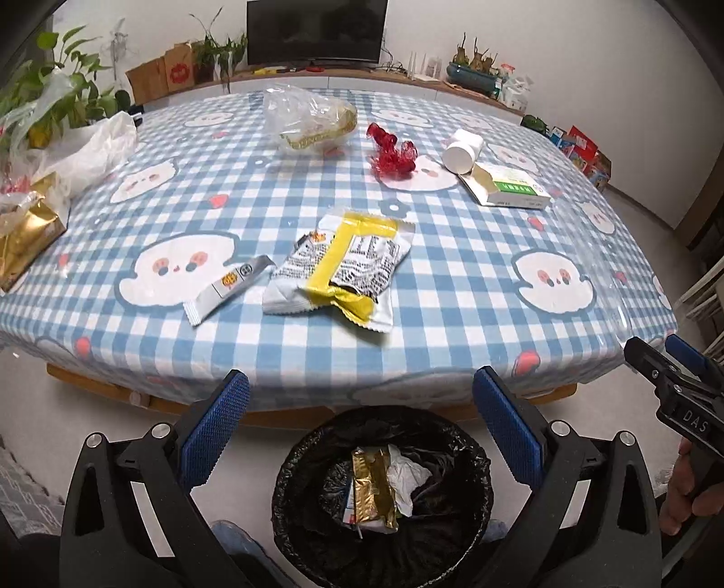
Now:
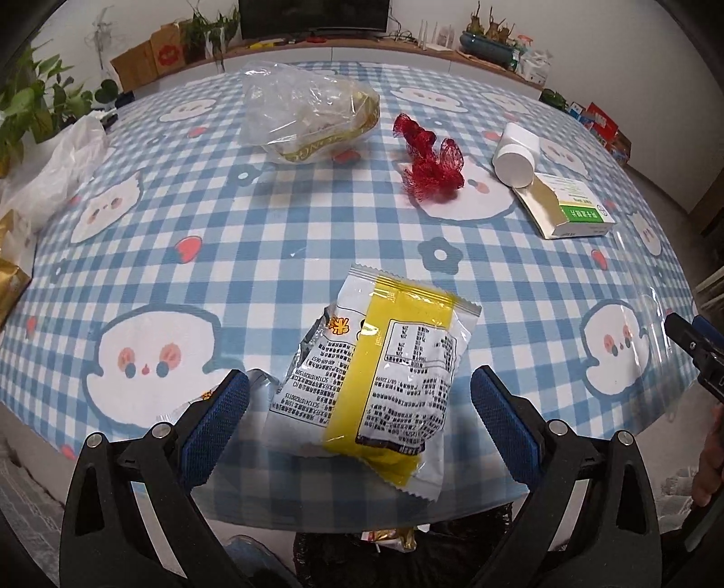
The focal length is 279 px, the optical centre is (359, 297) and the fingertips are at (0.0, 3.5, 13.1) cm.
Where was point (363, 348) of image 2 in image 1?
[334, 246]
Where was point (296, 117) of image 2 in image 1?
[300, 119]
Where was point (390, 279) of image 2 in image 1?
[353, 214]
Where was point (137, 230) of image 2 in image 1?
[175, 192]
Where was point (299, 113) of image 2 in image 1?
[302, 117]
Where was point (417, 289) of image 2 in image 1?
[372, 219]
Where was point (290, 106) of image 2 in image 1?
[297, 113]
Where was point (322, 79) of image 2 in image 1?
[319, 97]
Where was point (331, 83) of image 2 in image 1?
[324, 100]
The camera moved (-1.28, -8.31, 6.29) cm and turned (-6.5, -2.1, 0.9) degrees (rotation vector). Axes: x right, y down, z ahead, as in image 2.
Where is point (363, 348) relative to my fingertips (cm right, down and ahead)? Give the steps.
In image 1: (334, 246)
Lens distortion: small
With the camera's turn undone = (334, 246) rotated by (6.5, 2.1, -0.9) degrees = (343, 213)
Parallax in y = 213 - 348 = -135 px
Pixels from centre = 213 - 297 = -84 px
Depth = (focal length * move down - pixels from centre * move ahead) / parallax = (279 * (-8.31) - (-84) * 6.29) / (-135) = (-2318.49 - (-528.36)) / (-135) = -1790.13 / (-135) = 13.3 cm
Right of the camera = (x - centre x) * depth / focal length = (363 - 359) * 13.3 / 279 = 0.2 cm
Down from the camera = (y - centre y) * depth / focal length = (348 - 297) * 13.3 / 279 = 2.4 cm
Offset = (right, down, depth) - fingertips = (0.2, 2.4, 13.3) - (0.0, 3.5, 13.1) = (0.2, -1.1, 0.2) cm
Between the fingers? maybe
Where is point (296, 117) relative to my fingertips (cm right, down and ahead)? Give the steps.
In image 1: (300, 119)
Lens distortion: too large to triangulate
Estimated depth: about 14.3 cm
Right of the camera: about -3.9 cm
Down from the camera: about -11.1 cm
Offset = (right, down, depth) - fingertips = (-3.9, -11.1, 14.3) - (0.0, 3.5, 13.1) = (-3.9, -14.6, 1.2) cm
Between the fingers? no
